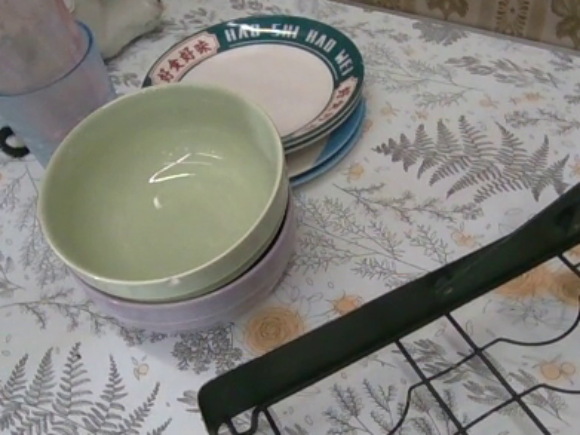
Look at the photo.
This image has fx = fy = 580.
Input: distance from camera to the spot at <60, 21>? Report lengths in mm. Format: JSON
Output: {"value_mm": 378}
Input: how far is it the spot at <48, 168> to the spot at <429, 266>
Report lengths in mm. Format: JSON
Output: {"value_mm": 266}
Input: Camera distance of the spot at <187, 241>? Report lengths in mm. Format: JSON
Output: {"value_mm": 418}
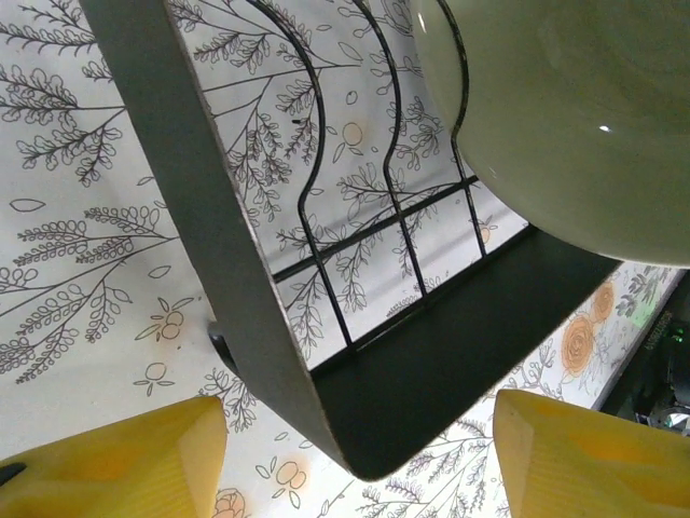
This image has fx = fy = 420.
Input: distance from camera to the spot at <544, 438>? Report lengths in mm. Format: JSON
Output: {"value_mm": 69}
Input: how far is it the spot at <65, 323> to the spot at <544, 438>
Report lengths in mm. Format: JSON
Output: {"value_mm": 120}
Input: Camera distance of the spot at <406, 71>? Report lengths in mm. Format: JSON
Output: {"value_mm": 177}
